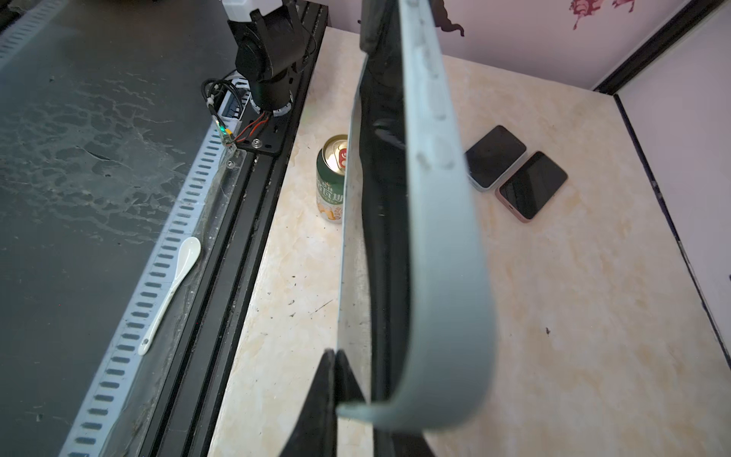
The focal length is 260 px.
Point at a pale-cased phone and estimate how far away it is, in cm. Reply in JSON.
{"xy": [493, 157], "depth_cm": 46.7}
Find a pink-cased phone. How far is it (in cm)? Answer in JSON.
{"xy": [532, 185], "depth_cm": 45.5}
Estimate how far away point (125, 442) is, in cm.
25.1
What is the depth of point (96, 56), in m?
0.43
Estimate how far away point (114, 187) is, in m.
0.35
